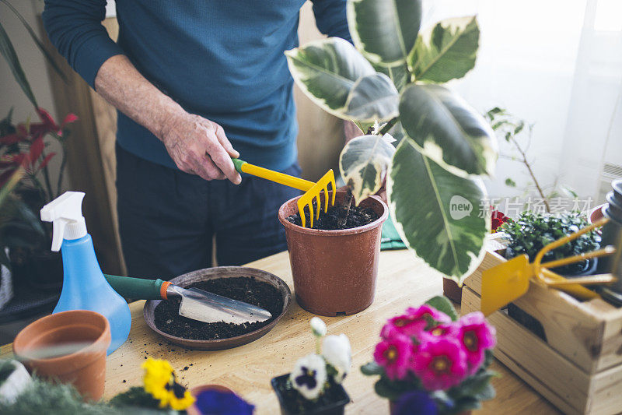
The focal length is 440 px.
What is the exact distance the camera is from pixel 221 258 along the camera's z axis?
55.8 inches

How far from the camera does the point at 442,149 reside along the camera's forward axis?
0.55 meters

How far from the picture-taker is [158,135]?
3.56 feet

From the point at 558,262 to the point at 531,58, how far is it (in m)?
1.15

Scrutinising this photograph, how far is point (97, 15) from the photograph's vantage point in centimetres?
118

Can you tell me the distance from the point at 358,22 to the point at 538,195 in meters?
1.27

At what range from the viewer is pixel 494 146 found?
53 centimetres

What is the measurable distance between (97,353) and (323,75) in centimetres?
49

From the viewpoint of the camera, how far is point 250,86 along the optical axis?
1.19 meters

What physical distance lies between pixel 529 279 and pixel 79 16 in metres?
1.21

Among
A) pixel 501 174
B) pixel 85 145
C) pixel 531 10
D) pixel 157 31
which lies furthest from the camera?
pixel 85 145

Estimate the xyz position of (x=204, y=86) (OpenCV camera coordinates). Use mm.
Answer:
(-280, -316, 1151)

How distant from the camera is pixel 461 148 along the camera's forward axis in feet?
1.78

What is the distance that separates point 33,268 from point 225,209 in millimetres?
946

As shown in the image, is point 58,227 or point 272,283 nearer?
point 58,227

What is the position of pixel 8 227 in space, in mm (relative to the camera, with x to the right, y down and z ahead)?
(-1145, 76, 1662)

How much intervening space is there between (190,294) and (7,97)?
68.4 inches

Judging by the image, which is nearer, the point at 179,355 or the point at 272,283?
the point at 179,355

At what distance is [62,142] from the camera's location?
1693mm

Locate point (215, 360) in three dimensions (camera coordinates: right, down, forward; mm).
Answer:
(-163, 263, 753)

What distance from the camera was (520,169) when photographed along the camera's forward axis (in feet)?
5.39

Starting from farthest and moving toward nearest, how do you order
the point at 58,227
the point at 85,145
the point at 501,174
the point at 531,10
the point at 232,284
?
the point at 85,145 → the point at 501,174 → the point at 531,10 → the point at 232,284 → the point at 58,227

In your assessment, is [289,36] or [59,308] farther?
[289,36]
